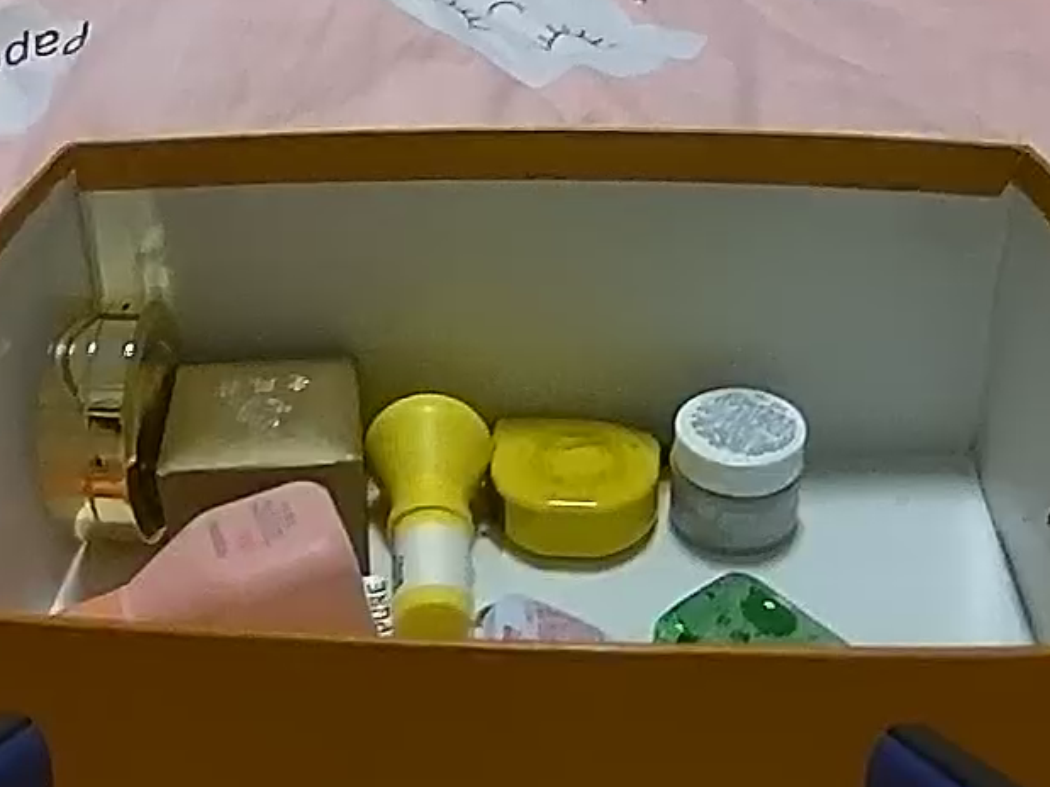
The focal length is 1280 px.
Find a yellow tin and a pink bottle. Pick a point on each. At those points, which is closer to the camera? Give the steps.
Yellow tin: at (574, 487), depth ≈ 37.5 cm
Pink bottle: at (246, 569), depth ≈ 31.7 cm
Compare the depths: 31.7 < 37.5
Answer: pink bottle
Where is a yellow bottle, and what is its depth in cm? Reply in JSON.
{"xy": [424, 501], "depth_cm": 36.4}
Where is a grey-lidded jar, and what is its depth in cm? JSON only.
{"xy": [735, 470], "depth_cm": 35.9}
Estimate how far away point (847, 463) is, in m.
0.40
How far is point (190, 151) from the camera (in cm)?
36.7
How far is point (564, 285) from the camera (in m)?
0.38
